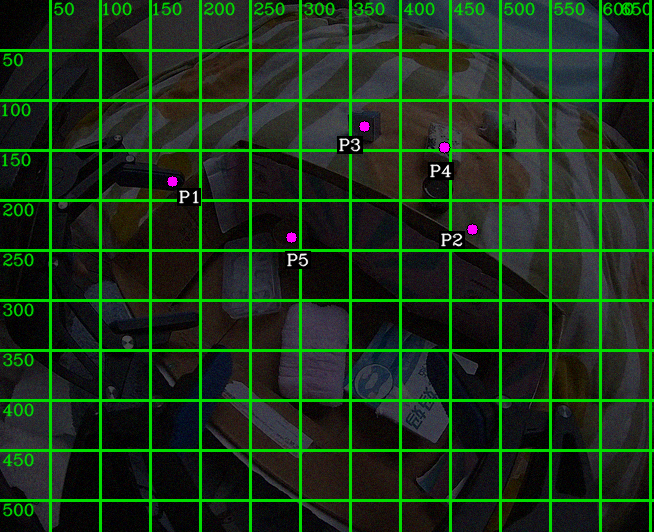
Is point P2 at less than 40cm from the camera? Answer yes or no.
yes
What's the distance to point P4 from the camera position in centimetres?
24.0cm
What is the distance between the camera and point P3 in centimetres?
25.1cm
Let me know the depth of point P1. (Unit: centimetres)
15.8cm
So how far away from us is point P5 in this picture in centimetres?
21.8cm
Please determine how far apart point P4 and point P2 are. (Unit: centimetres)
10.5cm
